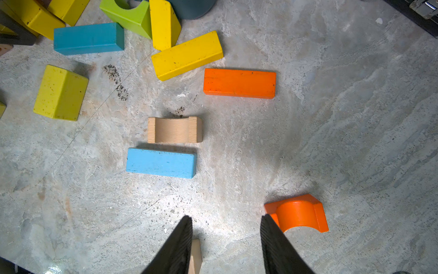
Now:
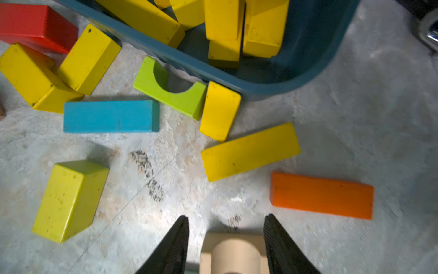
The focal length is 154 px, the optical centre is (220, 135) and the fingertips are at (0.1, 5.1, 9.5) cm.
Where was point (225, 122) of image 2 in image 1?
[167, 31]
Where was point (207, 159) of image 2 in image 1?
[155, 60]
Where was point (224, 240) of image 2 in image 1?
[168, 118]
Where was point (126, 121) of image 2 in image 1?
[98, 38]
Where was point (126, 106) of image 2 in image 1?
[97, 27]
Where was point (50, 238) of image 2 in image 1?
[46, 114]
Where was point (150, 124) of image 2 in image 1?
[115, 39]
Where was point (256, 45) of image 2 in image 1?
out of view
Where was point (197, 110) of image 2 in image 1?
[144, 21]
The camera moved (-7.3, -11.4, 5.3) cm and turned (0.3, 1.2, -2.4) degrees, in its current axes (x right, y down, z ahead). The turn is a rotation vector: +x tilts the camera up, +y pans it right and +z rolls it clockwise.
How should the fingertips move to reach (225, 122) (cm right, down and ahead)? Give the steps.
Match in image 1: (167, 31)
Lens distortion: small, but non-square pixels can throw off triangulation
Depth ≈ 14.1 cm
Right of the camera = (x - centre x) * depth / focal length = (225 - 220) * 14.1 / 154 = 0.5 cm
Down from the camera = (y - centre y) * depth / focal length = (122 - 135) * 14.1 / 154 = -1.2 cm
Offset = (right, down, depth) - fingertips = (0.5, -1.2, 14.1) - (0.1, 5.1, 9.5) = (0.4, -6.3, 4.6) cm
Would the fingertips close on that exact spot? no
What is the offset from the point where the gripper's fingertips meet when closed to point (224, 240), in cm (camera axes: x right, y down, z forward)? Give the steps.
Match in image 1: (168, 118)
Lens distortion: small
Corrected for the turn = (168, 118) rotated by (-0.3, -1.2, 2.4) degrees = (165, 116)
Parallax in y = 116 - 240 = -124 px
Pixels from centre = 116 - 135 = -19 px
Depth = (focal length * move down - pixels from centre * move ahead) / parallax = (154 * (-11.4) - (-19) * 5.3) / (-124) = (-1755.6 - (-100.7)) / (-124) = -1654.9 / (-124) = 13.3 cm
Right of the camera ≈ 0.3 cm
Down from the camera ≈ 8.4 cm
Offset = (right, down, depth) - fingertips = (0.3, 8.4, 13.3) - (0.1, 5.1, 9.5) = (0.2, 3.3, 3.8) cm
Would the fingertips close on that exact spot? no
